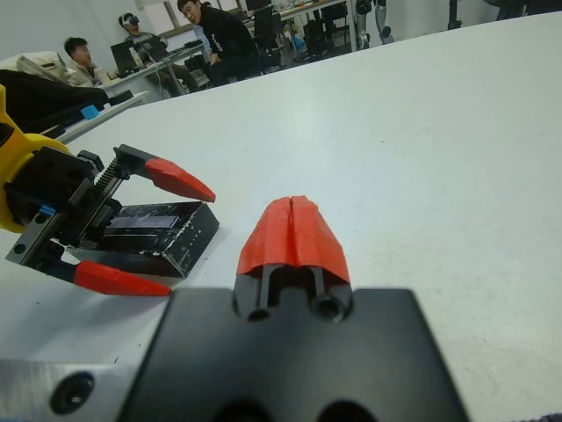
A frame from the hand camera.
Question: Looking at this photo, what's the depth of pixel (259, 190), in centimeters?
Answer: 24.0 cm.

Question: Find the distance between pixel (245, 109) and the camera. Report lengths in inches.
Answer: 18.7 in.

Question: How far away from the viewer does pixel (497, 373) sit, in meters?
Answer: 0.093 m.

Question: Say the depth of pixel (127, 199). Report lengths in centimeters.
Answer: 31.3 cm.

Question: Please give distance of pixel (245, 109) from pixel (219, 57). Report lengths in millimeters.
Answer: 2116 mm.

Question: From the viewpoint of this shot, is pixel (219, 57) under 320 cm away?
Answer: Yes.

